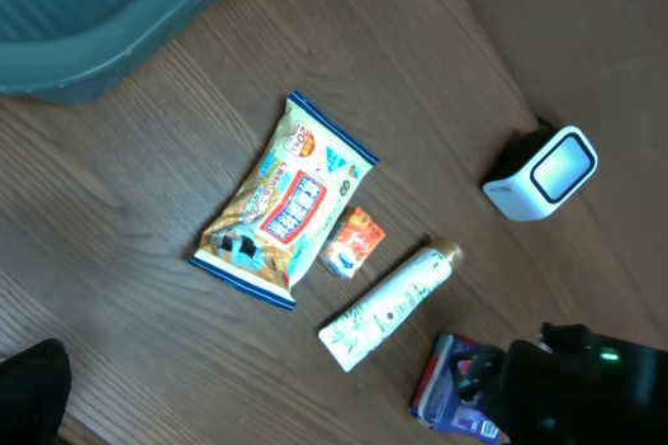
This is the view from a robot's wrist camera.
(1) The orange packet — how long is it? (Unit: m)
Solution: I'd say 0.079 meters.
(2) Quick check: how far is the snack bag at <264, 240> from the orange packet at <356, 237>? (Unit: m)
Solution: ~0.115 meters
